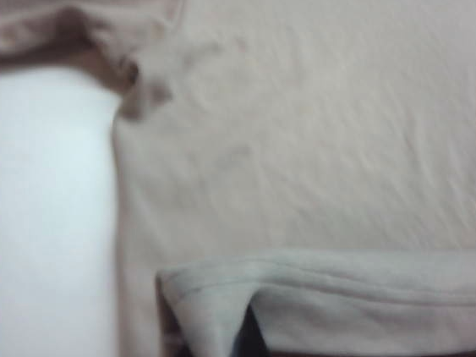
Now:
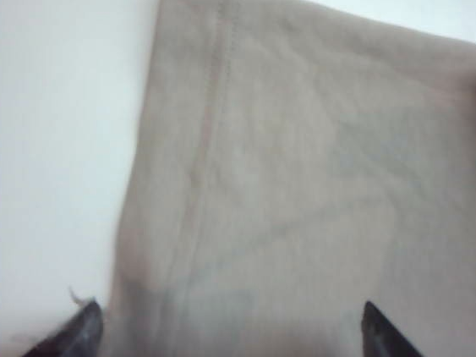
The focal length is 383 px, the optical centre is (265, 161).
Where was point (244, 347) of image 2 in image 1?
out of view
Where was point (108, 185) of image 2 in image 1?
out of view
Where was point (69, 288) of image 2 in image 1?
out of view
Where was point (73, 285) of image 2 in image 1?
out of view
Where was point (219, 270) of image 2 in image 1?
out of view
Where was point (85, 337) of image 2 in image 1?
on the gripper
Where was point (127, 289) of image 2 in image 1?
out of view
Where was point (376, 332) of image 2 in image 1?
on the gripper
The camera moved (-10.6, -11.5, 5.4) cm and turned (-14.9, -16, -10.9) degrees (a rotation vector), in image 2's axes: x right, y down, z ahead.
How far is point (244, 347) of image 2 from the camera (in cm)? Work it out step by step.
Same point in image 1: out of view, so can't triangulate
Estimated depth ≈ 12.6 cm
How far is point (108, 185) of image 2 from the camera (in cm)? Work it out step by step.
Same point in image 1: out of view, so can't triangulate
Estimated depth ≈ 12.5 cm
